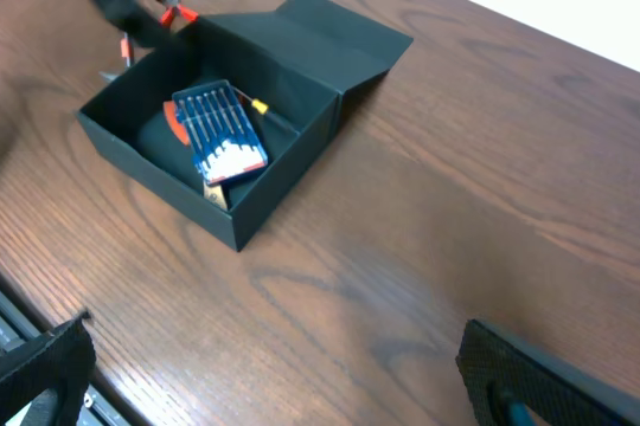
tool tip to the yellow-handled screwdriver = 40 cm
